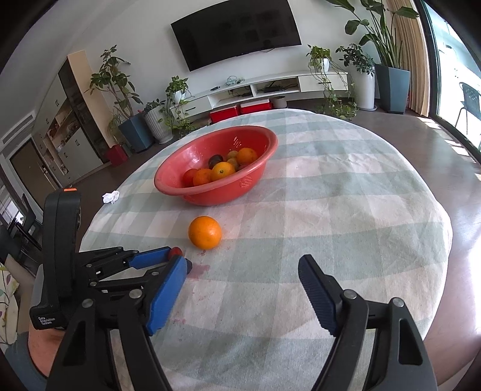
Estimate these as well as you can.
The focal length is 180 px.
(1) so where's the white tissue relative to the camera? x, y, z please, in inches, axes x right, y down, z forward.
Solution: (-13.1, -1.1, 14.9)
